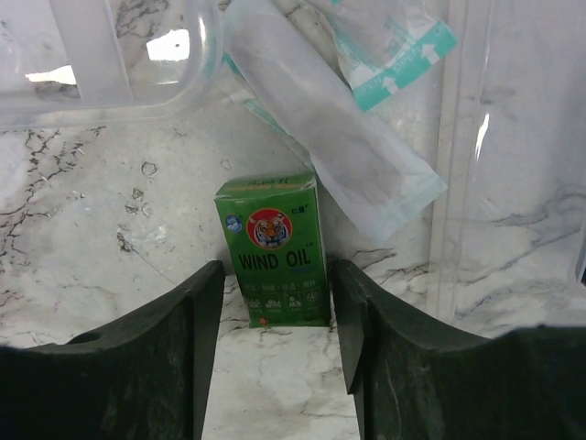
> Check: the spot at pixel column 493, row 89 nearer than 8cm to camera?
nope
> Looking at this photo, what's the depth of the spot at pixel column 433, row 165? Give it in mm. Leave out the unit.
132
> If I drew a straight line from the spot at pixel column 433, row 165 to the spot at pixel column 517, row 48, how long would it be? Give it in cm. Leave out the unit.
4.4
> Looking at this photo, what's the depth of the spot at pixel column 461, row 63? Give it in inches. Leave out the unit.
4.6
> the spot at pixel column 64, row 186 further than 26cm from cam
nope
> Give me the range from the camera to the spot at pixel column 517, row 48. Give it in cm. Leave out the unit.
11.4
